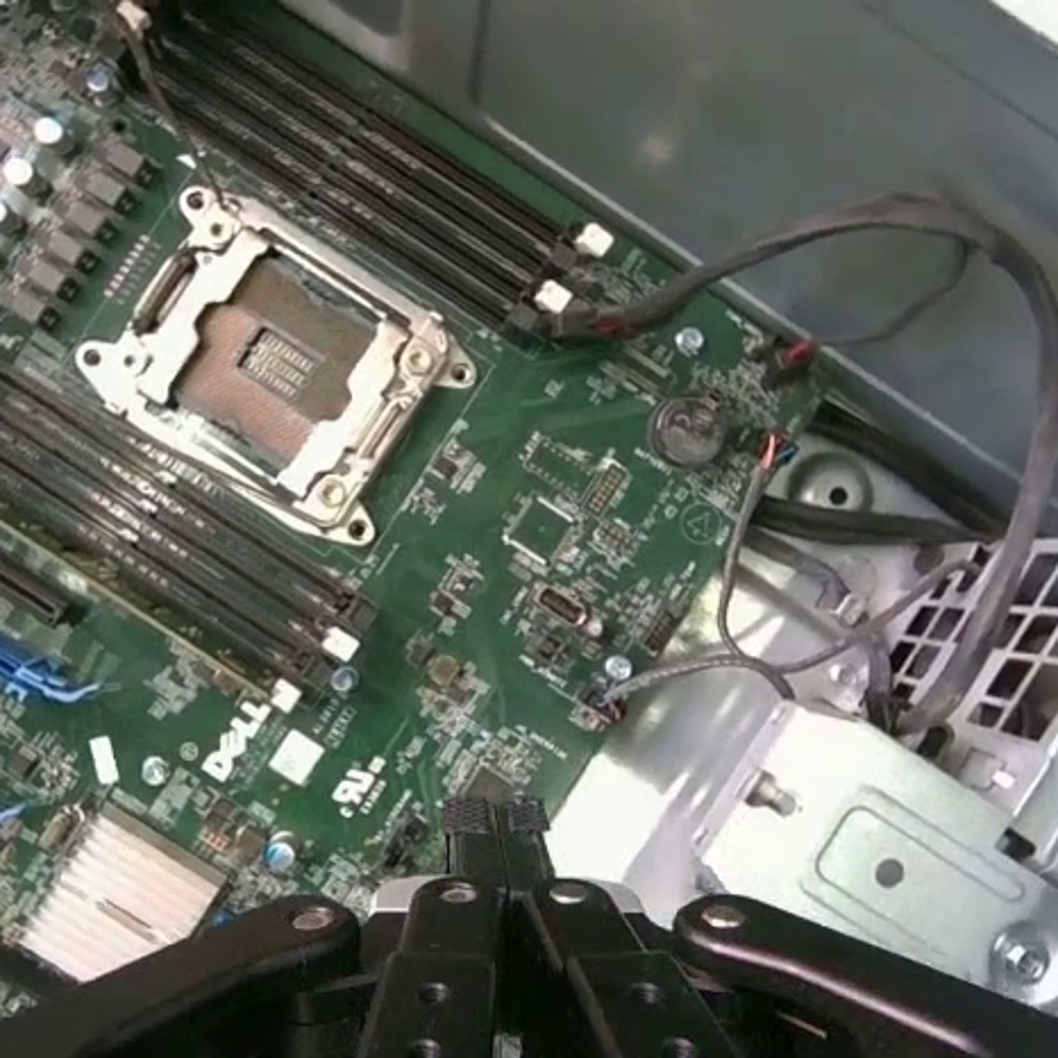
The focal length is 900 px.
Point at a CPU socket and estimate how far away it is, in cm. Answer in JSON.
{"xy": [269, 362], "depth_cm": 26.6}
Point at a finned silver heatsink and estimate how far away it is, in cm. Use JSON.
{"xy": [128, 895], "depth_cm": 25.5}
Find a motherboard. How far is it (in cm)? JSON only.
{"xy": [194, 534], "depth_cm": 26.1}
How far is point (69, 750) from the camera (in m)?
0.265
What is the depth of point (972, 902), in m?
0.191
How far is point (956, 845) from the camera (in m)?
0.190
